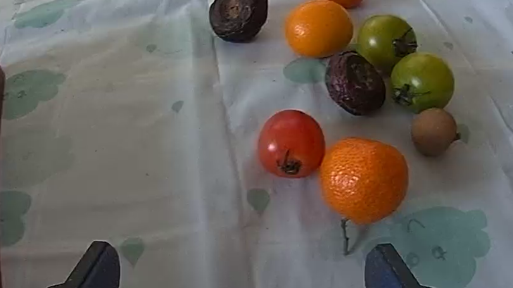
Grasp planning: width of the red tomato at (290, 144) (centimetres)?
2.9 centimetres

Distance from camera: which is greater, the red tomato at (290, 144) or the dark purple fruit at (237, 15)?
the dark purple fruit

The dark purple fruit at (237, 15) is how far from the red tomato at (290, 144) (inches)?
4.0 inches

